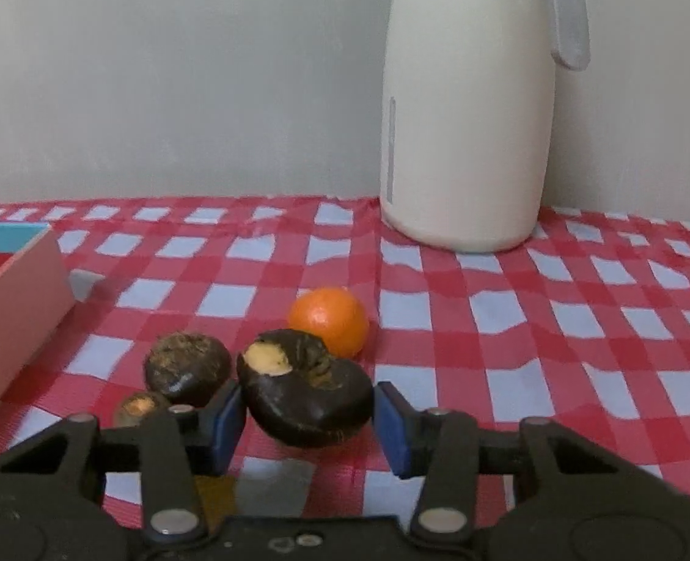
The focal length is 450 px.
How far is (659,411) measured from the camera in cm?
18.7

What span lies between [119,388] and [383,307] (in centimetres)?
15.3

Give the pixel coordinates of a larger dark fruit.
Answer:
[306,388]

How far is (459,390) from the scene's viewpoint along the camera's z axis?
0.209 meters

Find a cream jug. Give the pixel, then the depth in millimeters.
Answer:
[468, 114], 273 millimeters

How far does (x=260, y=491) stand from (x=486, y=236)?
23.2cm

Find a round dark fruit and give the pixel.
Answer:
(187, 366)

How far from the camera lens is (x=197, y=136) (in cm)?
43.0

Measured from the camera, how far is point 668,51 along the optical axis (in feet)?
1.092

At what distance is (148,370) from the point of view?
0.188 meters

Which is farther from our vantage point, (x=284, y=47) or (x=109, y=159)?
(x=109, y=159)

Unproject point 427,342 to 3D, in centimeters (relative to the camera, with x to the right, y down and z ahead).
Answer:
(4.4, 3.3, 23.9)

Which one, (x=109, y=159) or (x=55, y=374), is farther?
(x=109, y=159)

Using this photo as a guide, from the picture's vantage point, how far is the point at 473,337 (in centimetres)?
24.2

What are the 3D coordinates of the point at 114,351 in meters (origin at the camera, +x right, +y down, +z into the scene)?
(-0.125, 0.039, 0.224)

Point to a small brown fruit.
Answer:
(139, 406)

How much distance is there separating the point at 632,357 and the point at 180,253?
1.011 feet

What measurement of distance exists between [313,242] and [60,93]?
35.5 cm

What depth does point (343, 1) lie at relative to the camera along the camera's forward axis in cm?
35.5

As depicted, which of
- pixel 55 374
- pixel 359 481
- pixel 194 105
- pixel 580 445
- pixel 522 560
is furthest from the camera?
pixel 194 105

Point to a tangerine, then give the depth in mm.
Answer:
(329, 321), 204 mm

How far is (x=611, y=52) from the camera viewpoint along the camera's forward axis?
347mm
